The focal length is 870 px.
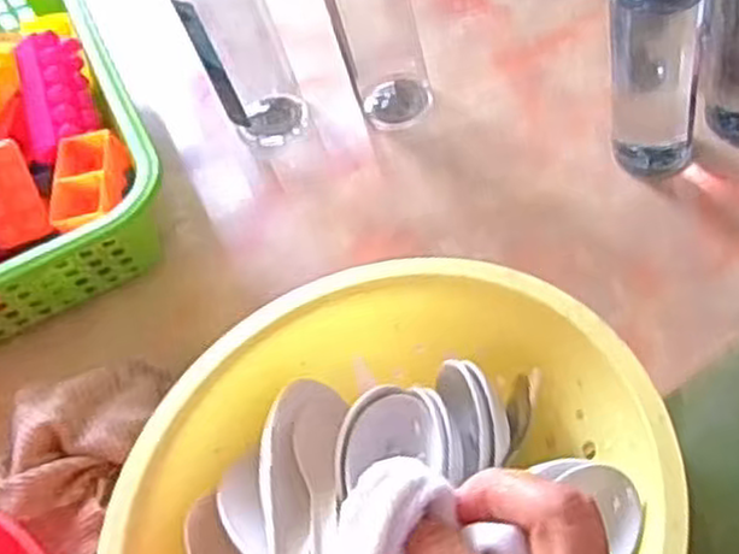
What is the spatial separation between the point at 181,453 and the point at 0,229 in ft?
0.644

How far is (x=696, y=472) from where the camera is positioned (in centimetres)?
44.3

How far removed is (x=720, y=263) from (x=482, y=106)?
0.210 meters

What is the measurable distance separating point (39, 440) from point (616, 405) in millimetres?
290

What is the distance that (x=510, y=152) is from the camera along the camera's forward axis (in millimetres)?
589

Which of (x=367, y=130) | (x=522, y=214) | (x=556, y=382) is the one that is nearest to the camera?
(x=556, y=382)

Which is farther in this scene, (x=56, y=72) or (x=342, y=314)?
(x=56, y=72)

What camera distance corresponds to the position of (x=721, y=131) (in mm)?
540

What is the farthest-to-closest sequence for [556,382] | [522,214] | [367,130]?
[367,130]
[522,214]
[556,382]

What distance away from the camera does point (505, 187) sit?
572 millimetres

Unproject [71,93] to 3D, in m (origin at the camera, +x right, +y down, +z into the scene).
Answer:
(-0.179, -0.118, 0.596)

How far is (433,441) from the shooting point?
44.5 cm

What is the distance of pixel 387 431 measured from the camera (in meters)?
0.460

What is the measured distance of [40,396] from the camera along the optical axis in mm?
506

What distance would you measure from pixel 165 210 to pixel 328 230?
5.03 inches

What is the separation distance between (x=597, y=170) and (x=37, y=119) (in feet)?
1.146

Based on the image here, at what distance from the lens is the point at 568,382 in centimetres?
45.2

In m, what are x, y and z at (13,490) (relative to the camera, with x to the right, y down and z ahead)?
(-0.165, 0.102, 0.491)

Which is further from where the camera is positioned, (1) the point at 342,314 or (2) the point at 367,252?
(2) the point at 367,252

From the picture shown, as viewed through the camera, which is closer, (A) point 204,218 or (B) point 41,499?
(B) point 41,499

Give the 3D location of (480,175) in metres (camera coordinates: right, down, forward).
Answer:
(0.077, -0.069, 0.584)

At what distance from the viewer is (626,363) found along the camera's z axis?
41.1 cm

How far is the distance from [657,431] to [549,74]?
317 mm
